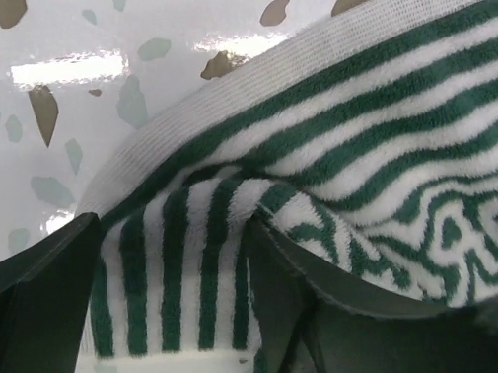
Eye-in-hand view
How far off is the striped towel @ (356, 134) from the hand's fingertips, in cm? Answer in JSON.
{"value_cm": 8.4}
